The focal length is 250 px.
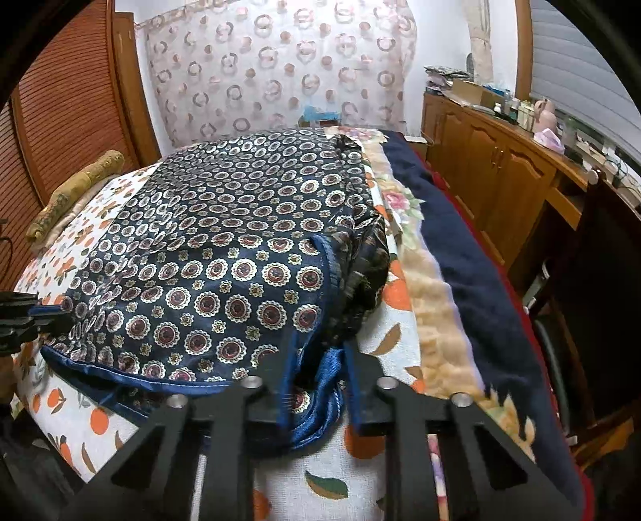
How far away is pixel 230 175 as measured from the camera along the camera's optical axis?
0.774ft

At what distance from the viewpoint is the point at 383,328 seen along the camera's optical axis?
0.131 metres

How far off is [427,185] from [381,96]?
1.379 m

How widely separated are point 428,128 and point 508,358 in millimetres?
1978

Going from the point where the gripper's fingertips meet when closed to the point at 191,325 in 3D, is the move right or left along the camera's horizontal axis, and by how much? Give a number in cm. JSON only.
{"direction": "left", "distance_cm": 6.9}

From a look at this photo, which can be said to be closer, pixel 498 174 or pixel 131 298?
pixel 131 298

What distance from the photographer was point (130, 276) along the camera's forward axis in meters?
0.145

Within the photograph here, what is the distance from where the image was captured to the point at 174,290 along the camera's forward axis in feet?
0.424

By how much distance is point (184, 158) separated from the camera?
0.297 meters

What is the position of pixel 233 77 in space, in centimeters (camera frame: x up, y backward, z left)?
(158.0, -143.0, 68.3)

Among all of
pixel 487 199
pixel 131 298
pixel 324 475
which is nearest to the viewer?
pixel 324 475

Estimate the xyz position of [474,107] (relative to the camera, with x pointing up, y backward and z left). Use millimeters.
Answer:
(987, -992, -927)

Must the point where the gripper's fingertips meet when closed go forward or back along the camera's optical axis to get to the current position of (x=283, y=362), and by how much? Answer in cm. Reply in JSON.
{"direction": "back", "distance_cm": 4.0}

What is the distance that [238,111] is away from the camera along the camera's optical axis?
5.446 feet

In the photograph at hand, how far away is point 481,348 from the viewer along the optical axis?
1.165ft

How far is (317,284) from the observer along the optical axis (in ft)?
0.401

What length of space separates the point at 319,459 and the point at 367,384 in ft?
0.161

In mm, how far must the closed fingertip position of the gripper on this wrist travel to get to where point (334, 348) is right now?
21

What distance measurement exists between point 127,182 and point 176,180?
0.234 m

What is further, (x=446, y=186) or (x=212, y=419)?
(x=446, y=186)

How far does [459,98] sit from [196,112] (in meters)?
2.050

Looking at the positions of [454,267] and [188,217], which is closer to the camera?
[188,217]

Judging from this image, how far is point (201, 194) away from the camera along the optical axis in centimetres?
21.8

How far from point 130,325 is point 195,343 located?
4.6 cm

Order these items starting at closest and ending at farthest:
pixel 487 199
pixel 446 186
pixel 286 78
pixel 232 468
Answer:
1. pixel 232 468
2. pixel 446 186
3. pixel 487 199
4. pixel 286 78

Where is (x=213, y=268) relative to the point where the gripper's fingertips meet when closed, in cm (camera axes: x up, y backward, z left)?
(4.0, -0.6, 6.2)

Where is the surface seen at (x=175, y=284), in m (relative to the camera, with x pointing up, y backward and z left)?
(-0.006, -0.133, 0.087)
